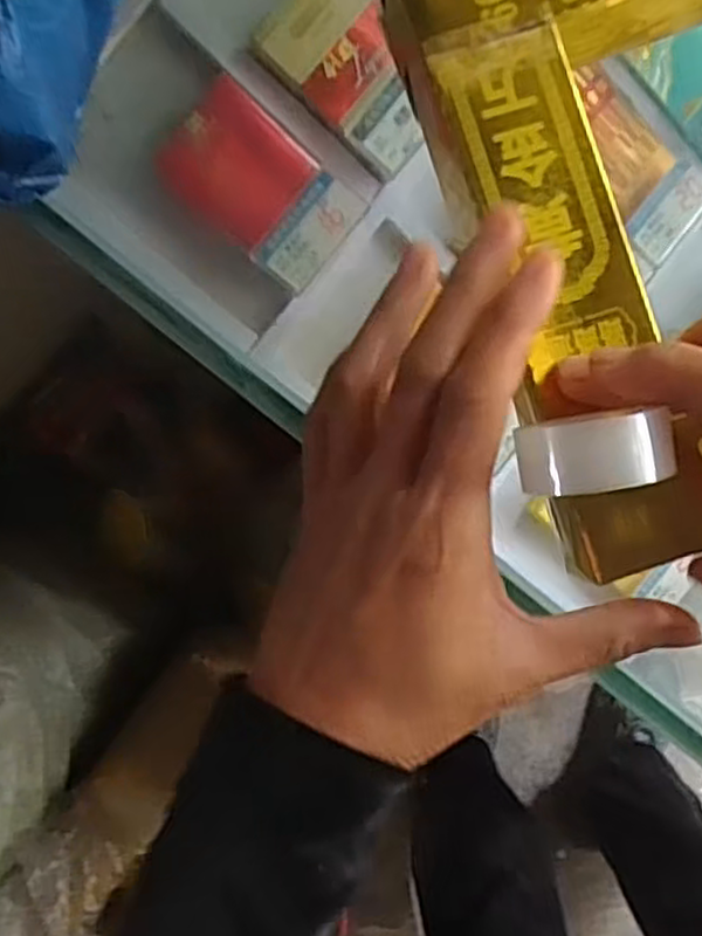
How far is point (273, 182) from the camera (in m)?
0.385
